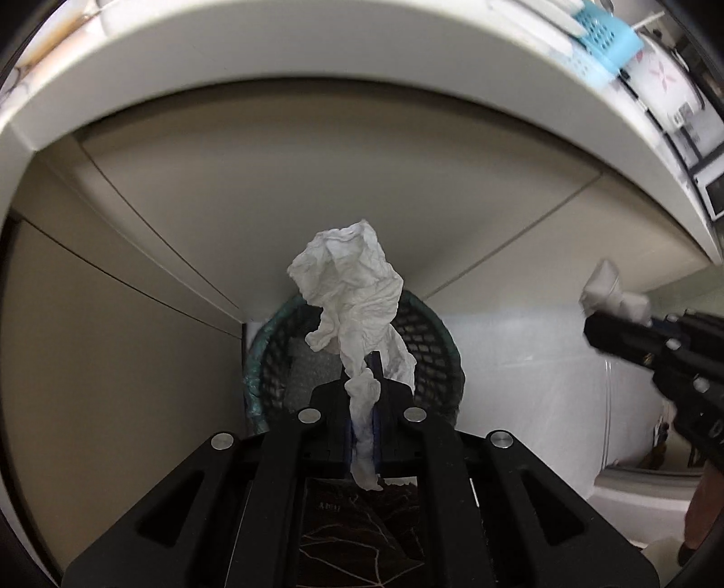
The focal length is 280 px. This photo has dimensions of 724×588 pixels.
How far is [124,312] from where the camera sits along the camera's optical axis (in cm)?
21.0

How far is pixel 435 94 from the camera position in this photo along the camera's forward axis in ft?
0.364

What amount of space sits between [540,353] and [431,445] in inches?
46.03

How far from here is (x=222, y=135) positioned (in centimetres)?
12.6

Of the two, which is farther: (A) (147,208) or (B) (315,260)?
(A) (147,208)

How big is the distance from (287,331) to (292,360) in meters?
0.047

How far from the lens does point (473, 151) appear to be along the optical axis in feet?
0.507

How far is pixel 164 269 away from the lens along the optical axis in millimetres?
300

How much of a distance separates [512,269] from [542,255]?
0.065 meters

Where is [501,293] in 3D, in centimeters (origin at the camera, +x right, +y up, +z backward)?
(30.8, 0.8, -54.8)

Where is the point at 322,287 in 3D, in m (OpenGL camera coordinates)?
(-0.014, 0.004, -0.110)

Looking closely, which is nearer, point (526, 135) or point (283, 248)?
point (526, 135)

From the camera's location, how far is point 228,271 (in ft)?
1.115

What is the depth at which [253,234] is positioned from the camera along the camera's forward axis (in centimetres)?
25.2

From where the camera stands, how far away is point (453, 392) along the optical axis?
13.86 inches

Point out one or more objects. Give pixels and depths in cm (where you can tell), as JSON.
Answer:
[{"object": "mesh waste basket", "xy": [434, 343]}, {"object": "crumpled white tissue", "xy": [350, 294], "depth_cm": 10.4}, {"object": "counter", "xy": [316, 54]}]

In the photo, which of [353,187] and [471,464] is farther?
[353,187]

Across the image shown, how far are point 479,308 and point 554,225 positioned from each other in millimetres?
472
